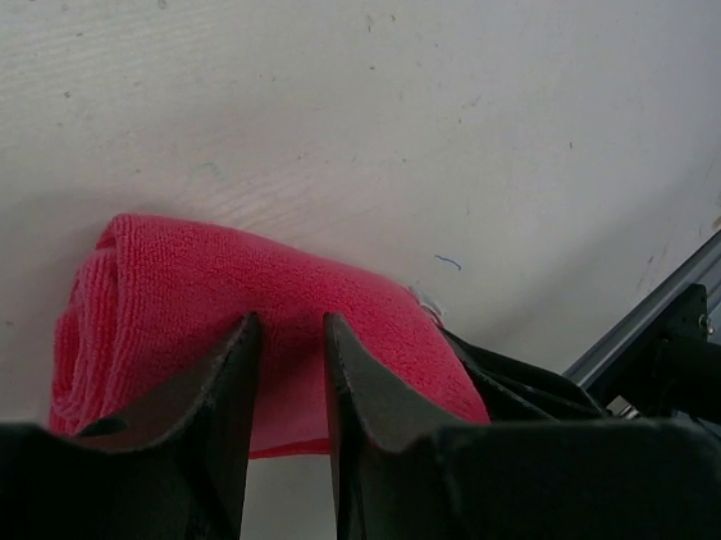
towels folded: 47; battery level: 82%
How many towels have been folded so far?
So far, 47 towels have been folded.
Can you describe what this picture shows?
A dark two-fingered gripper is positioned over a folded pinkish-red cloth on a pale, speckled surface, with dark equipment at the right edge.
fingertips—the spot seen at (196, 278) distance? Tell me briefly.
About 32 mm from the spot seen at (196, 278).
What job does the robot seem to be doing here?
Handling or folding a cloth
